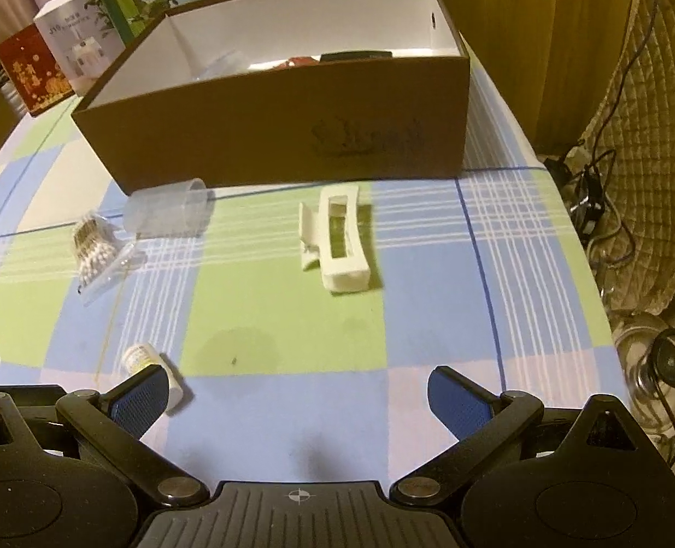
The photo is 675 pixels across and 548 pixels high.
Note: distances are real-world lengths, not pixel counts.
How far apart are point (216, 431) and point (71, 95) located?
67.8 centimetres

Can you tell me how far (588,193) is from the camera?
0.598m

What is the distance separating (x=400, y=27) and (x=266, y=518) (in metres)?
0.527

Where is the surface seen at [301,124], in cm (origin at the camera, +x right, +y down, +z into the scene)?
(-2.6, -11.6, 30.3)

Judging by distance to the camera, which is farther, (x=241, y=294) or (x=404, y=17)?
(x=404, y=17)

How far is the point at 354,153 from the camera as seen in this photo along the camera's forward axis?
1.070 feet

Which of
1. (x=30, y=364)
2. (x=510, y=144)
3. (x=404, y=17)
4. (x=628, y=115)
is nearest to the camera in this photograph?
(x=30, y=364)

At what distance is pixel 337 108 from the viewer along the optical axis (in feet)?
0.943

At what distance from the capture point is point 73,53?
1.623 feet

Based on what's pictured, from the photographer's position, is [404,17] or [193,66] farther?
[193,66]

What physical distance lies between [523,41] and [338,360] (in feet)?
2.447

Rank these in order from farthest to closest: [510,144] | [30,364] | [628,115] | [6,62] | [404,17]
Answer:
[628,115]
[6,62]
[404,17]
[510,144]
[30,364]

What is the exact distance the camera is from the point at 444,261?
29.8 centimetres

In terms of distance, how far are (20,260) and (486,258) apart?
0.484m

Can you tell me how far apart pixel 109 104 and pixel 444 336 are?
0.320 metres

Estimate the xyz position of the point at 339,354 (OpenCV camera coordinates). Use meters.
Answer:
(0.002, 0.053, 0.268)

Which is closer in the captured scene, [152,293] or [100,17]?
[152,293]

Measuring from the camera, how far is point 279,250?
1.069 ft

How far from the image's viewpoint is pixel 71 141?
489 millimetres

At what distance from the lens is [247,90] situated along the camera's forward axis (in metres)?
0.276

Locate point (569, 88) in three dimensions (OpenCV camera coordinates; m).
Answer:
(0.529, -0.407, 0.738)

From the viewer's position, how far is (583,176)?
2.058 ft

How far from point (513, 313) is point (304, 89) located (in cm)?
21.6
